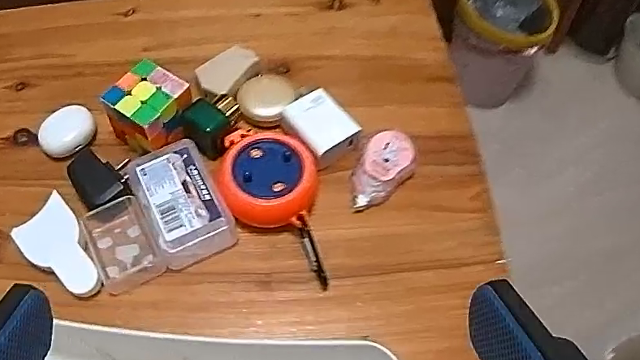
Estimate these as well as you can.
Using the wrist camera's axes, express the position of the orange round reel @ <270, 178> relative to the white cube charger @ <322, 125> as left/right, up/down and forward/back distances.
a: right by 43 mm, up by 40 mm, back by 35 mm b: left by 43 mm, up by 40 mm, back by 35 mm c: left by 43 mm, down by 40 mm, back by 35 mm d: right by 43 mm, down by 40 mm, back by 35 mm
c
In this photo, which way must the yellow-rimmed bin @ <505, 32> travel vertically to reach the white cube charger: up or down?
a: up b: down
b
which direction does the black adapter need to be dragged to reach the white cube charger, right or left?
a: right b: left
a
Does the width of the white cube charger exceed 40 mm?
a: Yes b: No
a
Which side of the colourful puzzle cube @ <145, 103> is the orange round reel on in the image, left or right?
a: right b: left
a
